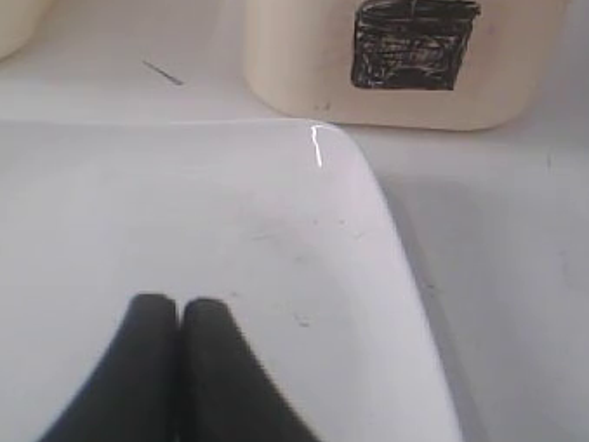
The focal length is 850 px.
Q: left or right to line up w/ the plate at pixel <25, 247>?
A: left
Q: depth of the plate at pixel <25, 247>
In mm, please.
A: 394
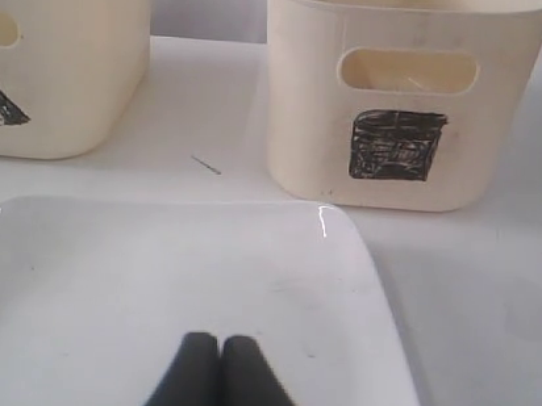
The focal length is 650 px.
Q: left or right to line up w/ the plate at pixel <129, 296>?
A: left
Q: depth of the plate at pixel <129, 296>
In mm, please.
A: 393
